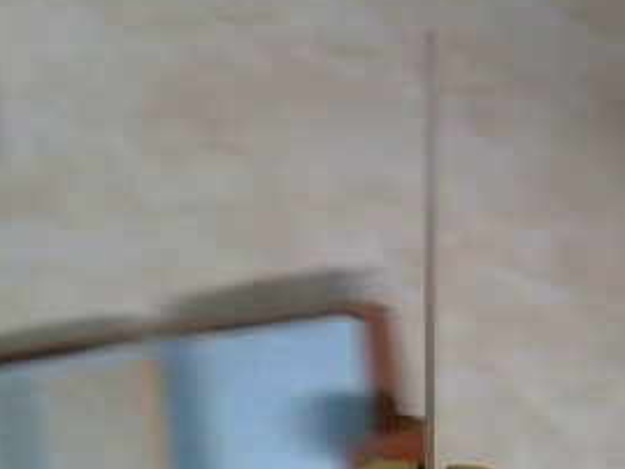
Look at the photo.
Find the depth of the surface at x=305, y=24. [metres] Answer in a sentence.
That's 0.326 m.

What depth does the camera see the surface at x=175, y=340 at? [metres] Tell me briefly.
Roughly 0.304 m from the viewpoint.

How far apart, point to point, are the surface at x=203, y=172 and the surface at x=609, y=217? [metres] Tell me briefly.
0.170 m or so.

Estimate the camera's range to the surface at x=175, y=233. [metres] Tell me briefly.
Close to 0.310 m.

